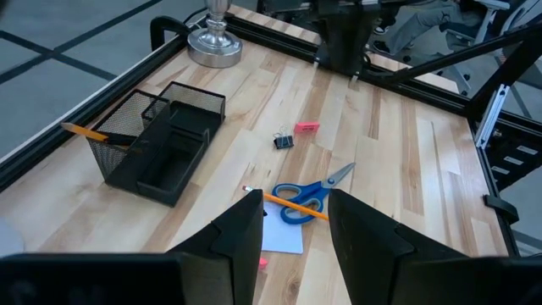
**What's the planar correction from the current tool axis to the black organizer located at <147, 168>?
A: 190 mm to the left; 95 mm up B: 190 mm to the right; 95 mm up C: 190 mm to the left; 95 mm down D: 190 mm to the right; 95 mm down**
C

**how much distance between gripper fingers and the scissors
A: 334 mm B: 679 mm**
A

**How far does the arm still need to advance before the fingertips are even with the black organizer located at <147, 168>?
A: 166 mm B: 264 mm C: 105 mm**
B

